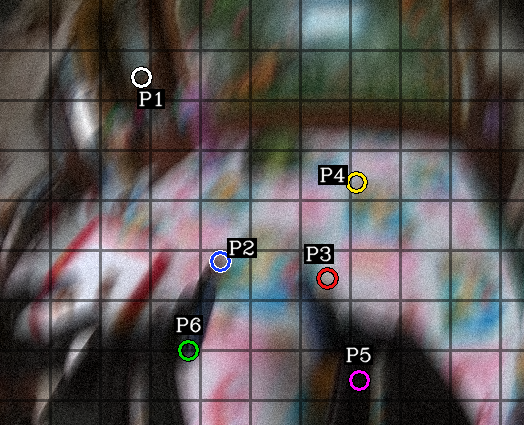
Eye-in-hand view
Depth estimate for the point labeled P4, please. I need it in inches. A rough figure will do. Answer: 15 inches
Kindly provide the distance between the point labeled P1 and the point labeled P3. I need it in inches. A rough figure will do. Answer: 95 inches
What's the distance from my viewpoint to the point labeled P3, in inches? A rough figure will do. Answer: 9 inches
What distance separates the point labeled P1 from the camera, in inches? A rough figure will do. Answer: 63 inches
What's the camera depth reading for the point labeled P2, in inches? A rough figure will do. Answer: 11 inches
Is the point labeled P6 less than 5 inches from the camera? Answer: yep
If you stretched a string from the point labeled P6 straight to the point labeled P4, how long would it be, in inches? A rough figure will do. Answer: 16 inches
